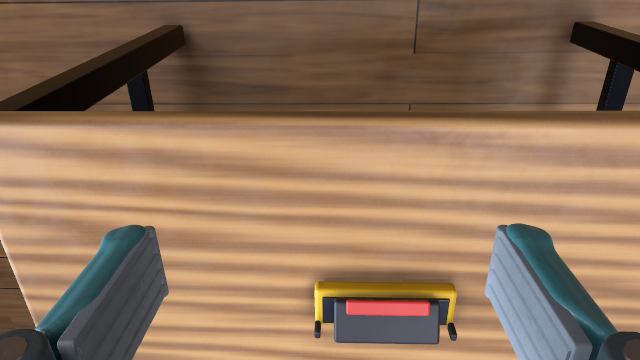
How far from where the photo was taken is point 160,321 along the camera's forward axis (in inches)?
24.99

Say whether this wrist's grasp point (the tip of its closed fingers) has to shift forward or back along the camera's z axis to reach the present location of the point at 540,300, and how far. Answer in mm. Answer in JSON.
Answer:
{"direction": "back", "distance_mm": 33}

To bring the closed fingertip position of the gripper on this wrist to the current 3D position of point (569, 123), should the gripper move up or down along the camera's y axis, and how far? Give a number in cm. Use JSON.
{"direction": "up", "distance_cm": 8.3}

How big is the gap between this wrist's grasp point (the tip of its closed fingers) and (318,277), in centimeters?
46.6

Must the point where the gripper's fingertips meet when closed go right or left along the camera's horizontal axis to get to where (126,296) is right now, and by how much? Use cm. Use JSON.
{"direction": "left", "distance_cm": 5.0}

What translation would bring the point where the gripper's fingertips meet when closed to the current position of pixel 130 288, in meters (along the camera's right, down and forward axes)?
(-0.050, 0.005, -0.019)

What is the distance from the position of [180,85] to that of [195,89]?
0.040 metres

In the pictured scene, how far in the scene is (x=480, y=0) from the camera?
1076 mm

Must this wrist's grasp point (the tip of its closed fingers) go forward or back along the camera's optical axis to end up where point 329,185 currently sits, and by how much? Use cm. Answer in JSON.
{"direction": "forward", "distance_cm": 39.1}

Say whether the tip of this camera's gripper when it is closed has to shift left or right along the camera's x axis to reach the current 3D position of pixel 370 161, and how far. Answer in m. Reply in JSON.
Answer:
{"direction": "right", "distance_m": 0.055}

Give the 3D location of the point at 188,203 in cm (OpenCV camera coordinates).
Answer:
(-15.8, 2.8, 54.4)

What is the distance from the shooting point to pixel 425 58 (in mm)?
1143

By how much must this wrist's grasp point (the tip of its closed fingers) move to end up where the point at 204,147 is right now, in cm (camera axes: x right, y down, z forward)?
(-13.1, -6.0, 37.4)

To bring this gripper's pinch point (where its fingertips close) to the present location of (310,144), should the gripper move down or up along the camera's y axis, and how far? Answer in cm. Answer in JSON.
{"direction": "up", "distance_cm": 6.2}

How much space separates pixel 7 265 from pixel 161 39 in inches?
41.01

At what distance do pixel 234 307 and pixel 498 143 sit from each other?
0.397 metres

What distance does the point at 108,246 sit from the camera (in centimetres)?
12.0

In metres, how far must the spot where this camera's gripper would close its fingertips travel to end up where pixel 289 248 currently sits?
0.441

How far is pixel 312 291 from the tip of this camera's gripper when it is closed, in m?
0.482

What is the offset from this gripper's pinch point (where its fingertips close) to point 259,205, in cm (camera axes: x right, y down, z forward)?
(-7.4, 0.7, 40.7)
